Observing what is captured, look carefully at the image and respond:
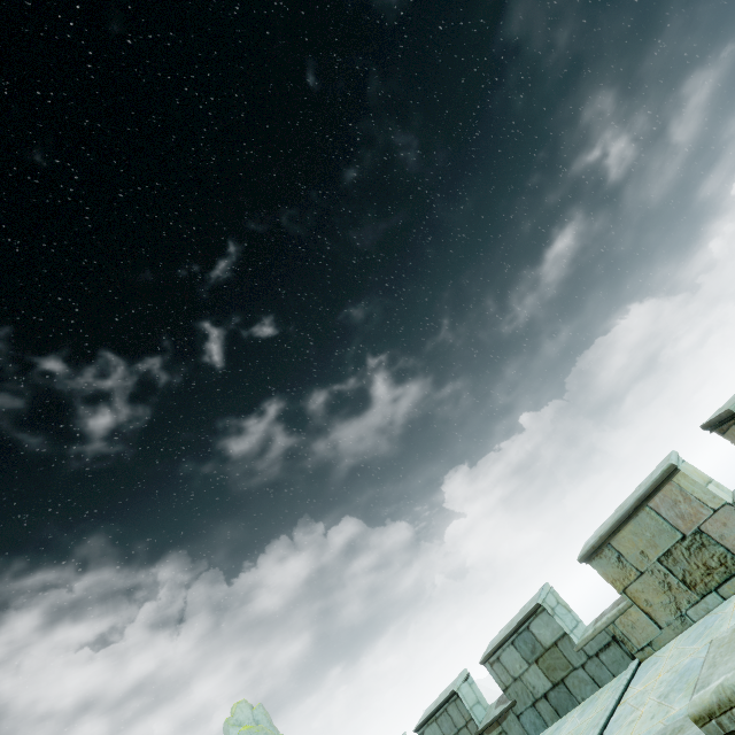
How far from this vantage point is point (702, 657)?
13.5ft

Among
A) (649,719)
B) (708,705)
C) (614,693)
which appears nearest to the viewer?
(708,705)

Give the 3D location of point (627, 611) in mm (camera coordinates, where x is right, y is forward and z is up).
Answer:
(4158, 5875, -3901)

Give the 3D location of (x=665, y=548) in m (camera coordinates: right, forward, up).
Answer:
(4.45, 5.49, -2.70)

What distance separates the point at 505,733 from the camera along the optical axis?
751cm

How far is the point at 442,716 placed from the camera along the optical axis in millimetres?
8742

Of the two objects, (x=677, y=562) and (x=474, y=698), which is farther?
(x=474, y=698)

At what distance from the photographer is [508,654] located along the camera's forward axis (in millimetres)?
7434

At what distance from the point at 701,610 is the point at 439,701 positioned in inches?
267

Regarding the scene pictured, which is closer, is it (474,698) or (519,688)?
(519,688)

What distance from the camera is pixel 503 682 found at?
24.7 feet

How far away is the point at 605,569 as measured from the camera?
6102 millimetres

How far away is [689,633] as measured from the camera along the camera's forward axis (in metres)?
5.09

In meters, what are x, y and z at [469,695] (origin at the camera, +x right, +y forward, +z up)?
(2.35, 8.48, -7.57)

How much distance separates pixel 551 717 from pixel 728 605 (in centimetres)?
413

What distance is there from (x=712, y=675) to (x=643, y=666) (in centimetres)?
441

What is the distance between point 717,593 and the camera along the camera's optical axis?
5062 millimetres

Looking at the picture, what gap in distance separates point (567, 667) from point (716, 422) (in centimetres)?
494

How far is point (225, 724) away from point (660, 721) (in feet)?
179

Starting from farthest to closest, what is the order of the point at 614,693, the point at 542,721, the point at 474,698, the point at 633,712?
the point at 474,698 > the point at 542,721 > the point at 614,693 > the point at 633,712

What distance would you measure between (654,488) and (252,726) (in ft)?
169

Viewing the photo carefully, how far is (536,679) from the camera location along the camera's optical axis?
6.99 meters

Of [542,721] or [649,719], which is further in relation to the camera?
[542,721]
